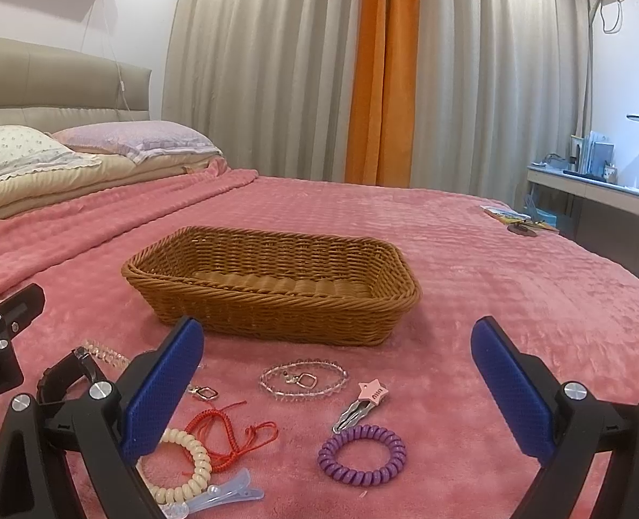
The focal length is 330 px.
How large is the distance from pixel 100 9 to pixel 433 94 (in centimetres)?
212.4

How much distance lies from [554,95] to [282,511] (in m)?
2.59

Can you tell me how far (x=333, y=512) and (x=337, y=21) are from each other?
228.5 centimetres

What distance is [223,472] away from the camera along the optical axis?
16.6cm

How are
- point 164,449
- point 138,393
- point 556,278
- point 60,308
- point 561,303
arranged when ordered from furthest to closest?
point 556,278 > point 561,303 > point 60,308 > point 164,449 > point 138,393

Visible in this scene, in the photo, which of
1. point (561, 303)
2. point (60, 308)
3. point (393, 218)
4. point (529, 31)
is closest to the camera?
point (60, 308)

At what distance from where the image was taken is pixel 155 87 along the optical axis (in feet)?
6.23

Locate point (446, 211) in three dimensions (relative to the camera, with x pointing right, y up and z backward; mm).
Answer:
(405, 148, -999)

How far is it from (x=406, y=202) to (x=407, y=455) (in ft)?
3.29

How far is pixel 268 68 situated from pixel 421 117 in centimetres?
105.3

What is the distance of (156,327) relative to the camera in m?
0.31

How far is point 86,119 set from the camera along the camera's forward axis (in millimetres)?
1146

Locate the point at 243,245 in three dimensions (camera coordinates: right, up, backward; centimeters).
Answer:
(-10.3, 1.8, -44.1)

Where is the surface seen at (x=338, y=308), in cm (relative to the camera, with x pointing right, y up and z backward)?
(1.5, -3.9, -26.7)

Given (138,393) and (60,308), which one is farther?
(60,308)

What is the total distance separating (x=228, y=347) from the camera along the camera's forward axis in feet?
0.96

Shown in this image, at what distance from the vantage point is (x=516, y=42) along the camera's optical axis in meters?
1.60

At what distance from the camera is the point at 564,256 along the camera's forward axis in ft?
2.00

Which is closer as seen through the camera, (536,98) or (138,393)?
(138,393)

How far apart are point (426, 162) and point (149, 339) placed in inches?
80.26

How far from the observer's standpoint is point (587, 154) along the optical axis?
1.56 m

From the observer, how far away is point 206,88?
198.5 cm

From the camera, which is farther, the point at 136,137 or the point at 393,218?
the point at 136,137
